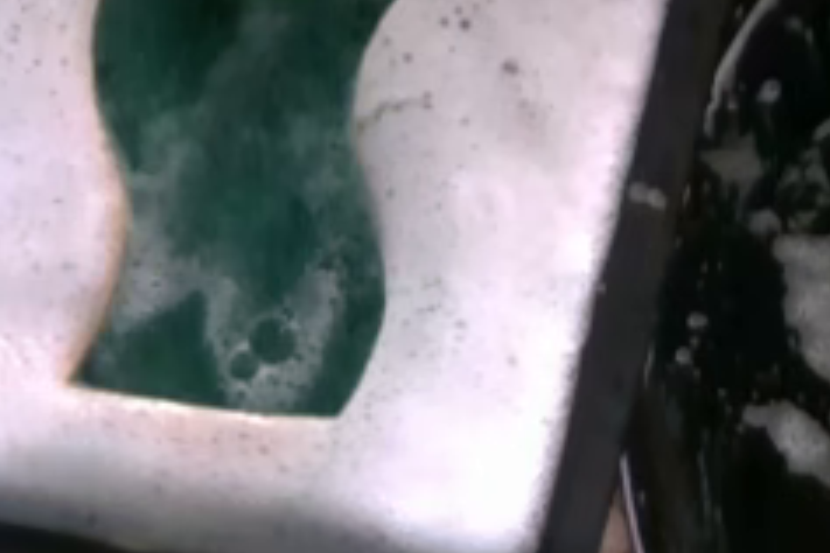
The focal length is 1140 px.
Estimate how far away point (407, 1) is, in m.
0.300
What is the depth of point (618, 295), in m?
0.314
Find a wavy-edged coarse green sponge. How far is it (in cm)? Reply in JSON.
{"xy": [243, 12], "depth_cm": 27.7}
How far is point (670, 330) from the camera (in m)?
0.327
